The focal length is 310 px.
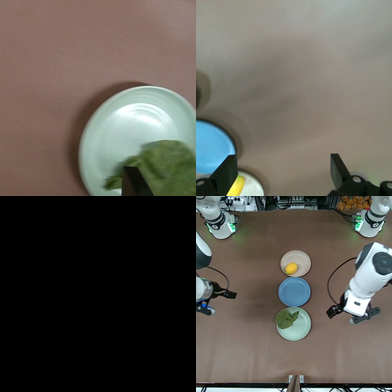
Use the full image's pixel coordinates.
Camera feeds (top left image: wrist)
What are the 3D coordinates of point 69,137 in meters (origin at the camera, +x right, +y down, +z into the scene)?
(-0.043, 0.058, 0.461)

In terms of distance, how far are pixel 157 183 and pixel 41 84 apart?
0.232 m

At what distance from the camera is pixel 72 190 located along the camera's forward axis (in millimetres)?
476

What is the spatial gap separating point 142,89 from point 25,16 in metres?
0.198

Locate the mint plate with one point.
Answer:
(132, 124)

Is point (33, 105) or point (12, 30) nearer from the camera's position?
point (12, 30)

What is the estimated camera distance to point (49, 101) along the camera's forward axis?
1.449ft

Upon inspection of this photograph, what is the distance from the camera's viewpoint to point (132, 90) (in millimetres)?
457

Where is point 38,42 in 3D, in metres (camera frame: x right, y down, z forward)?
(-0.085, -0.078, 0.423)

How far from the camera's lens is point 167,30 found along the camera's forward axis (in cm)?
48.7

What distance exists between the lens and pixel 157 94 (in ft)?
1.567

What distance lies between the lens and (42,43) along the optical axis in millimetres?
426

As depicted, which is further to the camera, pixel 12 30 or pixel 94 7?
pixel 94 7

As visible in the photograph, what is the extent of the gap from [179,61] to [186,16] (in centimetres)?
7.3

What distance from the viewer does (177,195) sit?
1.669 ft

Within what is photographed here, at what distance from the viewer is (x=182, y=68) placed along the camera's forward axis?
0.505 metres

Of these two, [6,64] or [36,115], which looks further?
[36,115]

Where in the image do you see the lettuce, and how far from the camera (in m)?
(169,167), 0.499 m

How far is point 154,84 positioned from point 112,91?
7.1cm
